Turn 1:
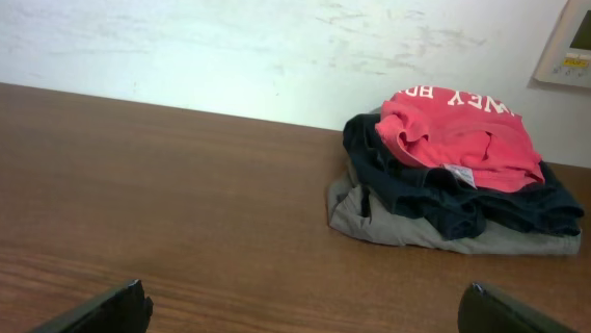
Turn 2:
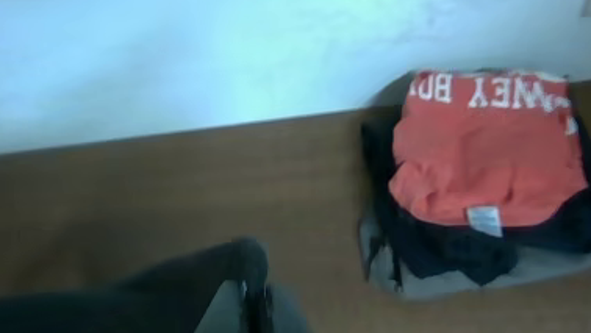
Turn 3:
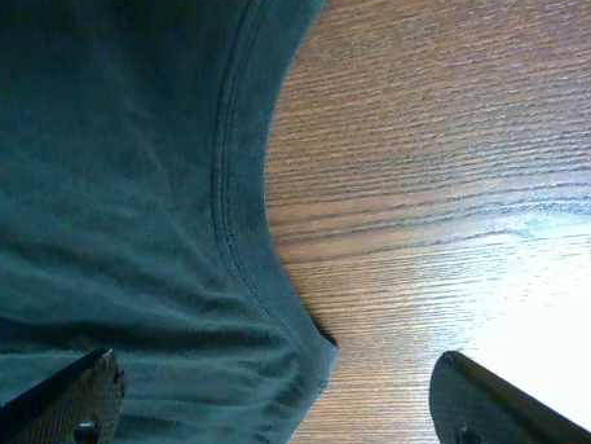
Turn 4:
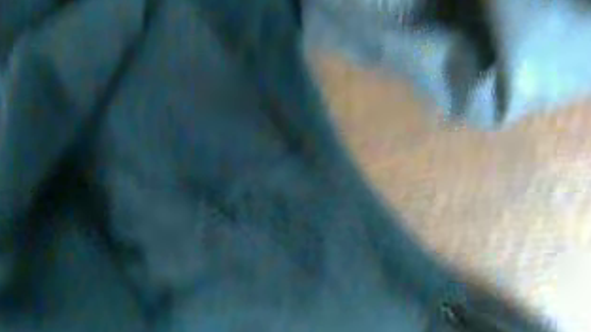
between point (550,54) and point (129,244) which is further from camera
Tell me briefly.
Farther: point (129,244)
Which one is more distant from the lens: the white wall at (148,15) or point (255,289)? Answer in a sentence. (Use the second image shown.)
It's the white wall at (148,15).
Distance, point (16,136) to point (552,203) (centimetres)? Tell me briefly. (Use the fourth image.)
Close to 13.5 centimeters.
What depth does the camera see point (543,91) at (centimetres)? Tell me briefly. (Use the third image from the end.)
Somewhere near 63.3 centimeters.
